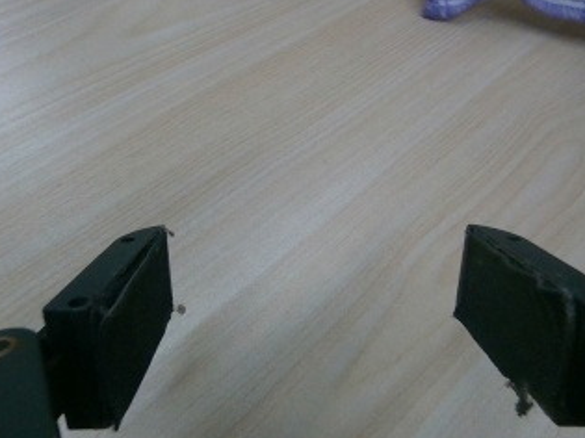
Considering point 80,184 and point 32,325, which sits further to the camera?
point 80,184

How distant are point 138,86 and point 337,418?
0.151 meters

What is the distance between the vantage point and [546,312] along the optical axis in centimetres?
6.8

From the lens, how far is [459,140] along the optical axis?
0.583ft

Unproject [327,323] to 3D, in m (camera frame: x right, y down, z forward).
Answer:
(0.011, 0.033, 0.128)

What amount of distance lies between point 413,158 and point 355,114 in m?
0.032

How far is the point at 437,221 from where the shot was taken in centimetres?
15.3

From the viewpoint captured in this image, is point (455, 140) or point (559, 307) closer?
point (559, 307)

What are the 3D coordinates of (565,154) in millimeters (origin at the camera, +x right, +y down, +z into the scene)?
(121, -28, 180)

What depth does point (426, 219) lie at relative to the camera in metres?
0.153

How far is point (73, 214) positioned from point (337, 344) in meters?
0.099

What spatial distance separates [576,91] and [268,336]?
19.9 cm

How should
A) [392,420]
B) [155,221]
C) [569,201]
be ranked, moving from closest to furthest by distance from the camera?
[392,420] → [155,221] → [569,201]

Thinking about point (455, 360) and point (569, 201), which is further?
point (569, 201)

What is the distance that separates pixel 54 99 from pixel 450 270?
170mm

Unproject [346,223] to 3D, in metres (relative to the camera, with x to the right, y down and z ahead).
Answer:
(0.020, 0.002, 0.148)

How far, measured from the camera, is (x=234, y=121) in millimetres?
169

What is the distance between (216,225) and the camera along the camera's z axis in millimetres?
142

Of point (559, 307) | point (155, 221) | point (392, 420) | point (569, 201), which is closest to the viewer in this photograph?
point (559, 307)

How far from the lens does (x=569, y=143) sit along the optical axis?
0.184 metres

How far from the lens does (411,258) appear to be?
14.4 cm

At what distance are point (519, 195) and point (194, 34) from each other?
0.165 metres

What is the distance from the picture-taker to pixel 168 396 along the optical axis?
112 millimetres
